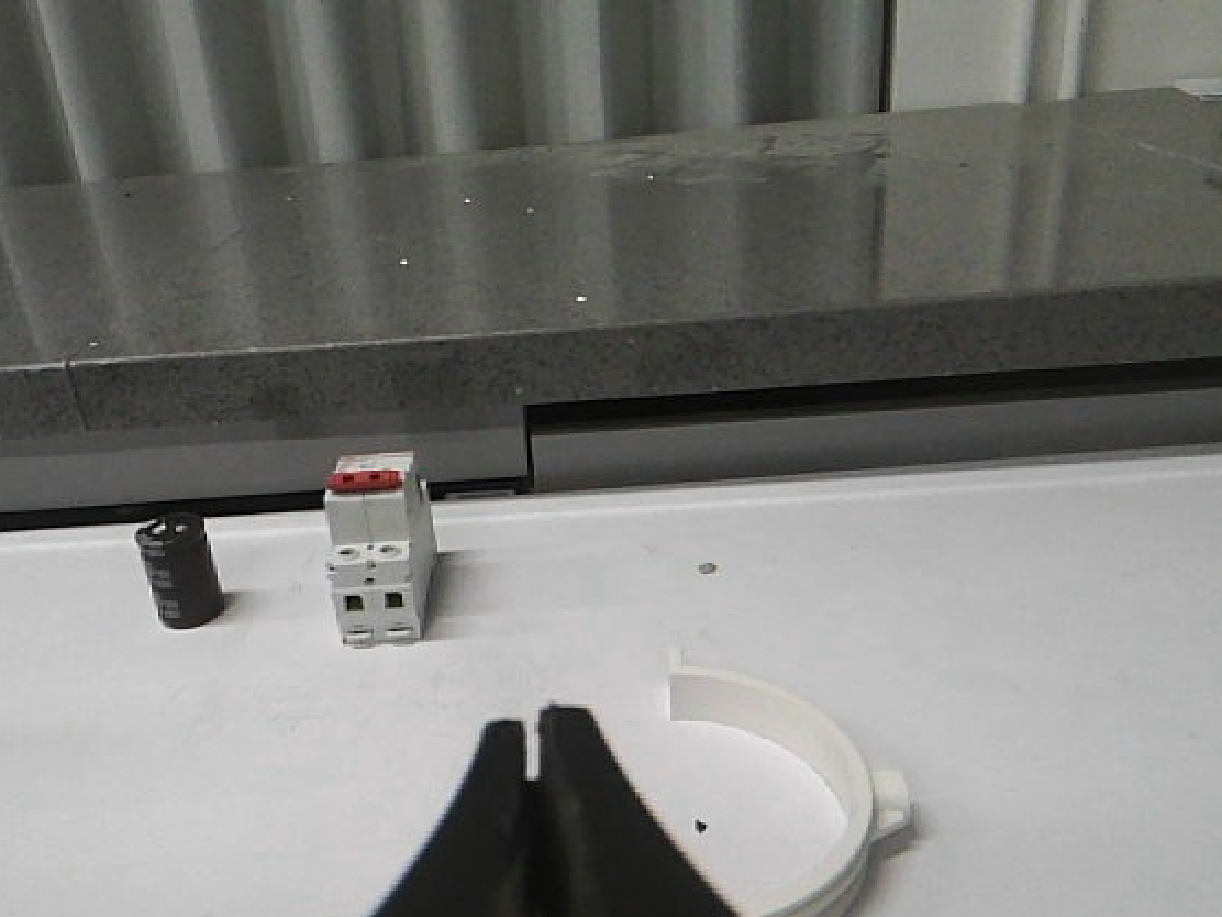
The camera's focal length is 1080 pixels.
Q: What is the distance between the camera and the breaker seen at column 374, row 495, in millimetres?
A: 462 mm
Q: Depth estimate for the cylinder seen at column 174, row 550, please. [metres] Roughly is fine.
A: 0.49 m
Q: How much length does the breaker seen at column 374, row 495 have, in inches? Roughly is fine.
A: 3 in
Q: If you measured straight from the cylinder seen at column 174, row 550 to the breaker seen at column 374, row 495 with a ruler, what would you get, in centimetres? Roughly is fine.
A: 10 cm
